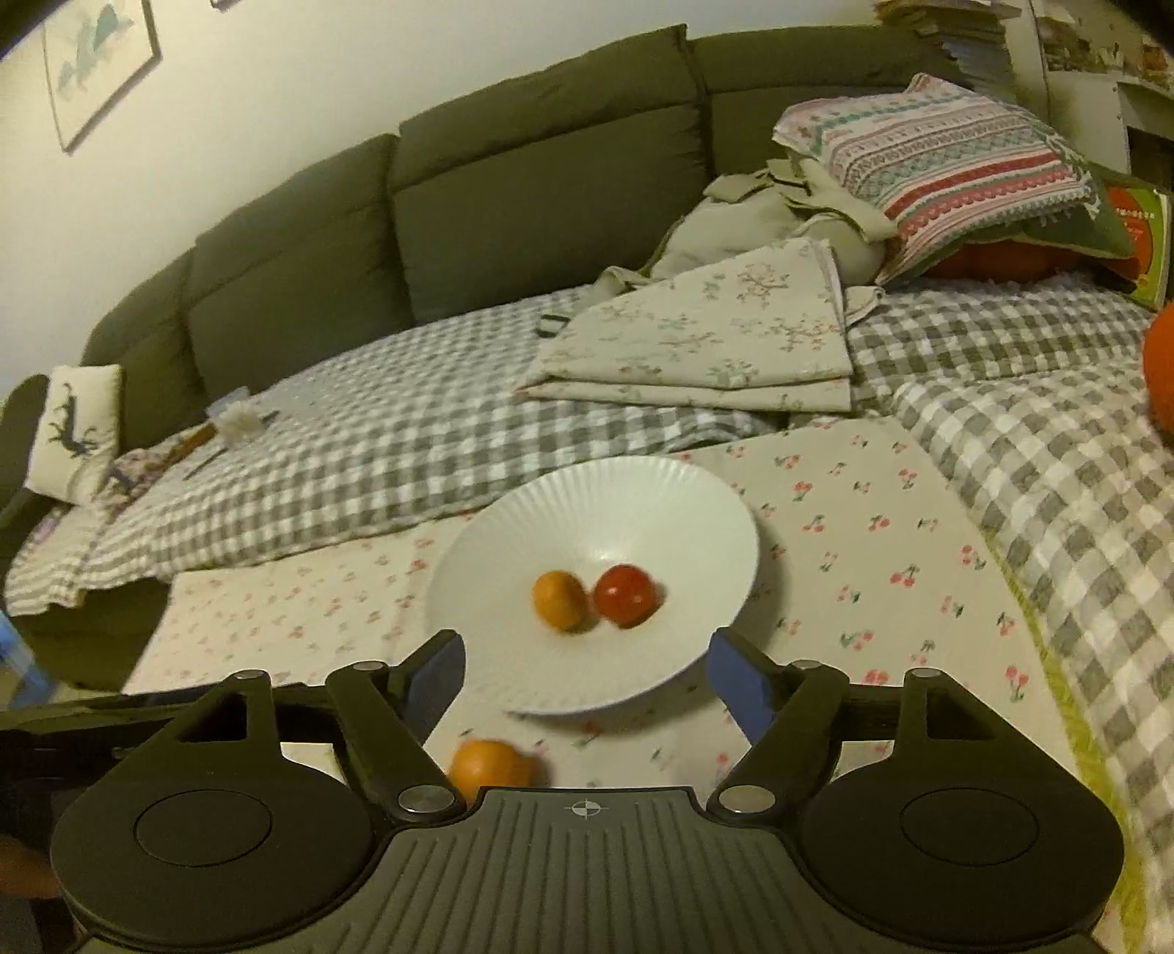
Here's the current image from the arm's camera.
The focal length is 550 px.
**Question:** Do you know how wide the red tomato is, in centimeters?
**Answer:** 3.7 cm

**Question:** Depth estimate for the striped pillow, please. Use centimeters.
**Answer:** 39.9 cm

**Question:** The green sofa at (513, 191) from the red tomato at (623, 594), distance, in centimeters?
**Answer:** 78.4 cm

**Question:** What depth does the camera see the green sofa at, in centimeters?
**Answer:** 81.5 cm

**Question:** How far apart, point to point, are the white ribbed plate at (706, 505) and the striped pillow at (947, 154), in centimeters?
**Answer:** 48.8 cm

